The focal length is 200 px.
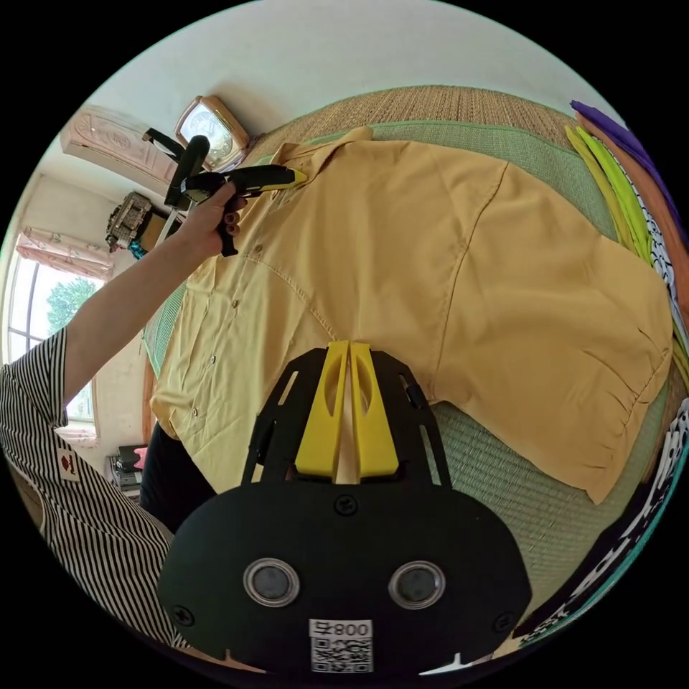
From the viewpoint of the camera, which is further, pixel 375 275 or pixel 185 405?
pixel 185 405

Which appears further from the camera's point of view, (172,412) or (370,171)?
(172,412)

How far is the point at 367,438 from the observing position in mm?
68

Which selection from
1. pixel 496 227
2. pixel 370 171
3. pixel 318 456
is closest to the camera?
pixel 318 456

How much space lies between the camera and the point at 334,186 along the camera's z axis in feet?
0.687

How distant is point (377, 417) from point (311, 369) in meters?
0.039

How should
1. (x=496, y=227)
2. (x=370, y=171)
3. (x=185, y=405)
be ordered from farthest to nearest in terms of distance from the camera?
1. (x=185, y=405)
2. (x=370, y=171)
3. (x=496, y=227)

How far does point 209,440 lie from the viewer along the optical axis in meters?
0.245

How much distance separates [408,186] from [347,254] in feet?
0.333

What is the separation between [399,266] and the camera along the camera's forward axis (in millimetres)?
158

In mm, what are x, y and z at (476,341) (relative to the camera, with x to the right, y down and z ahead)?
(88, -5, 122)

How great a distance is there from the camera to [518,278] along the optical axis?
11.3 cm

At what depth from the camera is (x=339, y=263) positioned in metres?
0.186

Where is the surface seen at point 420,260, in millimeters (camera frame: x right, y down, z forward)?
(59, -73, 150)

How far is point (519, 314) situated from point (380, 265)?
0.118 metres

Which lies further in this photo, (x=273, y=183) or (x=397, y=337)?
(x=273, y=183)

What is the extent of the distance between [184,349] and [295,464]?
1.375ft

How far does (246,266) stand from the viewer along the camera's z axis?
265mm

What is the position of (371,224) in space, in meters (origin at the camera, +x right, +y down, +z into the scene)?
(0.023, -0.124, 0.177)

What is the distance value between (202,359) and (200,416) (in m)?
0.095

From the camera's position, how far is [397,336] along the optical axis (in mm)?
149

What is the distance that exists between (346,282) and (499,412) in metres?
0.162

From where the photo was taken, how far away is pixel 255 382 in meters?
0.213
